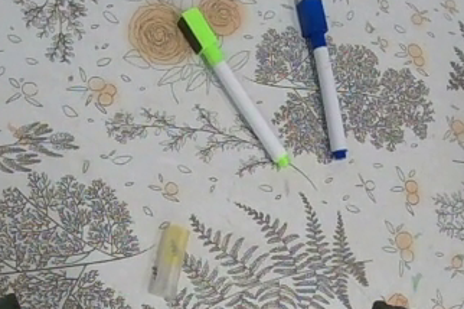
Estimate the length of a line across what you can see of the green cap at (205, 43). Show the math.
True size ≈ 3.4 cm
Endpoints: (183, 12), (218, 61)
Size in the image = √((218 − 183)² + (61 − 12)²) = 60 px
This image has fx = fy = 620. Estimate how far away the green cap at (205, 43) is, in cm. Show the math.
Distance from the camera = focal length × true size / size in the image = 620 × 3.4 / 60 = 35.1 cm
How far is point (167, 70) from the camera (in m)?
0.363
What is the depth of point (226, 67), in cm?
36.5
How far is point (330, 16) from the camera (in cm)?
40.5
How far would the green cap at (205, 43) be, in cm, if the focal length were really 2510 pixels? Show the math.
Distance from the camera = focal length × true size / size in the image = 2510 × 3.4 / 60 = 142.2 cm
